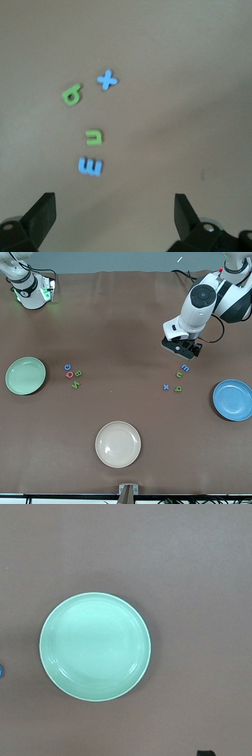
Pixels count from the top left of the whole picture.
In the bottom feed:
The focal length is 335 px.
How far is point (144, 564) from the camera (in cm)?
59.5
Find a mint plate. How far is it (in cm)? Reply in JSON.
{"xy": [94, 646], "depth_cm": 61.7}
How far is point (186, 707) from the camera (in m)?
0.634
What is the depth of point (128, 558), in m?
0.594
